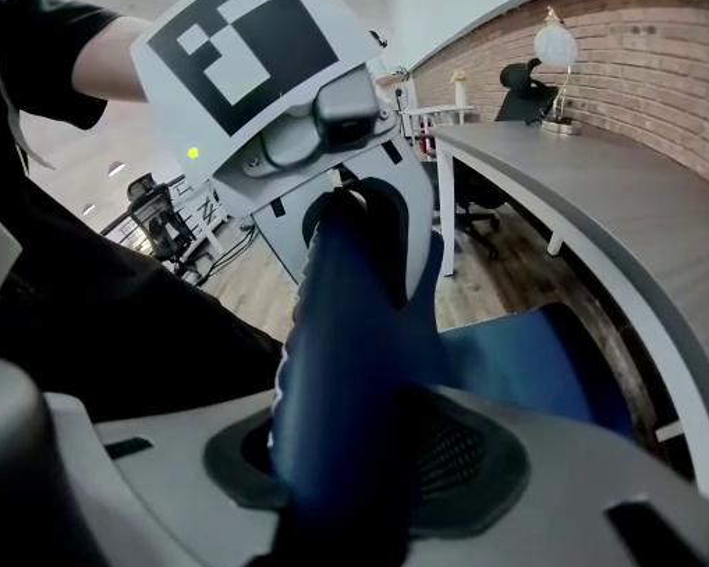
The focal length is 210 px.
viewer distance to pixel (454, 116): 149 centimetres
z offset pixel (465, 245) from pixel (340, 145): 109 centimetres
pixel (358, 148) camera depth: 10 centimetres
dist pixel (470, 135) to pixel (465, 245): 84 centimetres
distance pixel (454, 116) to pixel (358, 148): 221 centimetres
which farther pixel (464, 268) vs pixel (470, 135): pixel (464, 268)
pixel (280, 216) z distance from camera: 11 centimetres
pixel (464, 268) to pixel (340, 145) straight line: 115 centimetres
